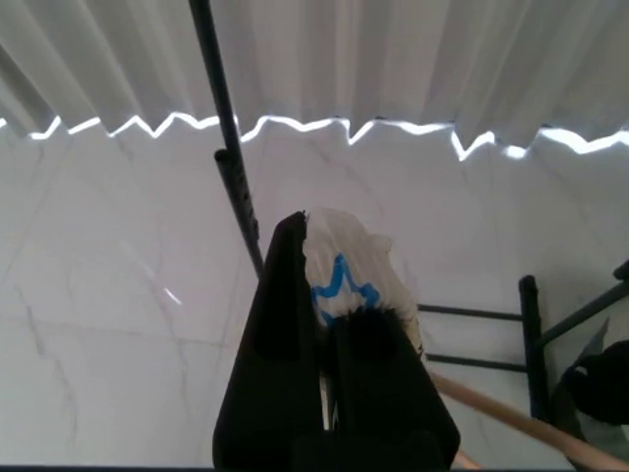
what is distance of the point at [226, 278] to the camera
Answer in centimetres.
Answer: 131.5 cm
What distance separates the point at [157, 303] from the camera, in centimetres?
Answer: 127.3 cm
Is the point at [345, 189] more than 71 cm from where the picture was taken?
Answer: yep
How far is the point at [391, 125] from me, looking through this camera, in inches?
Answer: 60.9 in
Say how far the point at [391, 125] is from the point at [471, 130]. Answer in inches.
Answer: 10.3 in
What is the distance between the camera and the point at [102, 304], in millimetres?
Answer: 1266 mm
